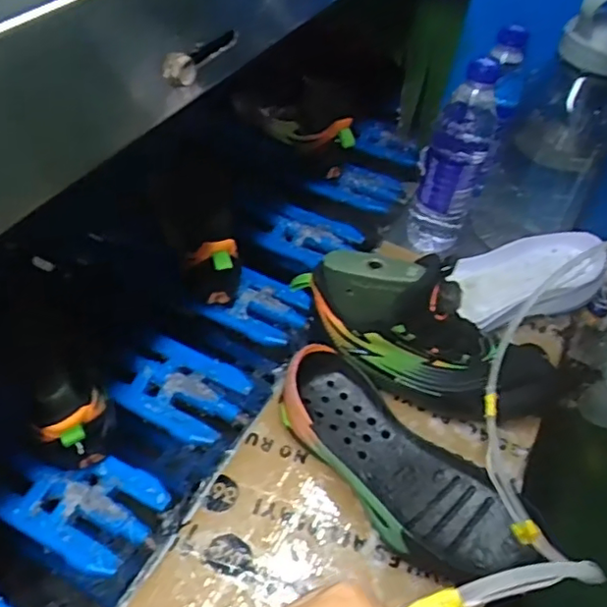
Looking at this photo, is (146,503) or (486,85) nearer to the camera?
(146,503)

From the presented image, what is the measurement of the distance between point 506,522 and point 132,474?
0.324 meters

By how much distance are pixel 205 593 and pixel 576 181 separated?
1.823 ft

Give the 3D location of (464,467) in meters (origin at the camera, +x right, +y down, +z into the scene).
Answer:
(0.139, 0.142, 0.532)

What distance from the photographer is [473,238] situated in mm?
781

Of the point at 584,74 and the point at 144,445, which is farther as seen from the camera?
the point at 144,445

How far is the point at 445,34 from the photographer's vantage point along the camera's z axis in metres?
0.780

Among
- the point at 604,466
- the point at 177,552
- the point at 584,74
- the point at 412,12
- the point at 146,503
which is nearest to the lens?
the point at 177,552

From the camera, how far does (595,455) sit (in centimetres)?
92.4

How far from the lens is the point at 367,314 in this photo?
1.825ft

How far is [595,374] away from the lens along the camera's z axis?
2.573 ft

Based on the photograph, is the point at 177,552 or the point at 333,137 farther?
the point at 333,137

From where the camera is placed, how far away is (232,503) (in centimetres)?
50.7

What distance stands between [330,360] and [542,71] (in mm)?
384

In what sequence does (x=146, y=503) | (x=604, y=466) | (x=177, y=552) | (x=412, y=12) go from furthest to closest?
(x=604, y=466) > (x=412, y=12) > (x=146, y=503) > (x=177, y=552)

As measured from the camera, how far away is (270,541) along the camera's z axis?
0.489 metres

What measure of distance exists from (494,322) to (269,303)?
0.824ft

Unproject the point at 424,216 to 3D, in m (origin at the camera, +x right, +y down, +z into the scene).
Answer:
(0.148, -0.106, 0.747)

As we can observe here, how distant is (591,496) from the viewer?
99.0cm

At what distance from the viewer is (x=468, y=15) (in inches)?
28.51

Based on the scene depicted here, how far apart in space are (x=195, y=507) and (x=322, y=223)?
1.429 feet

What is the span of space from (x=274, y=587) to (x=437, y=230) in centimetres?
49.0

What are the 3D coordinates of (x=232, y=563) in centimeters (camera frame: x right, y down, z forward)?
(-5.5, 20.1, 47.5)
